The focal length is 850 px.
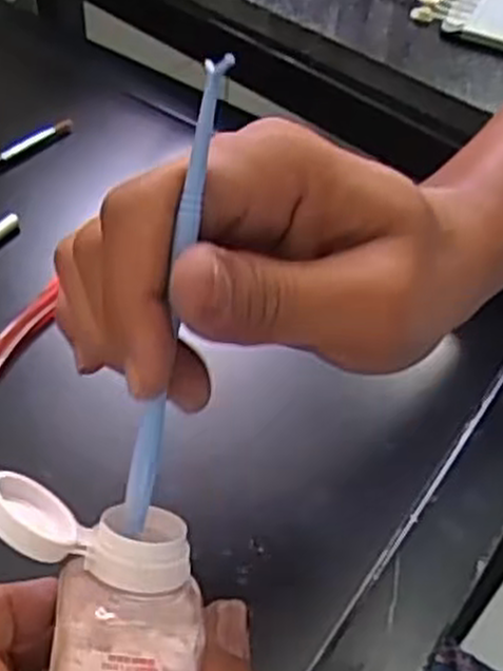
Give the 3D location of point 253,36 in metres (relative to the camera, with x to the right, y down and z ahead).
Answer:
(0.001, -0.172, 0.478)

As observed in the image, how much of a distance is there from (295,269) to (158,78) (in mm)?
345

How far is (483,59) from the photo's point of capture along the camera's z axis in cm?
44.4

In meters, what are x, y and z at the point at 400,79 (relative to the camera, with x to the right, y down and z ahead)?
(0.076, -0.133, 0.439)

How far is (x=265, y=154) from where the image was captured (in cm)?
22.7

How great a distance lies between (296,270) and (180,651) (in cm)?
11.1

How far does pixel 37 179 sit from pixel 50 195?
1.5 cm

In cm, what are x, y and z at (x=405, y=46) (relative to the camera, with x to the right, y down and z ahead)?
(8.1, -15.3, 45.0)

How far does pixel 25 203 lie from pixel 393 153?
0.214 m

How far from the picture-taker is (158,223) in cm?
21.2

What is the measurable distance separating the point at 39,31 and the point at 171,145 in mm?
148

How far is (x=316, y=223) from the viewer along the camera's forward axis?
0.239 metres

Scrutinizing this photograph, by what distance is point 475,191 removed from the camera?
0.291m

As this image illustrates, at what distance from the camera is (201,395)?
0.776ft

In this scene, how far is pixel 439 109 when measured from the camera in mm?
432

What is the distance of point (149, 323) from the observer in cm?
21.6

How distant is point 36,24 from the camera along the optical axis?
565 mm
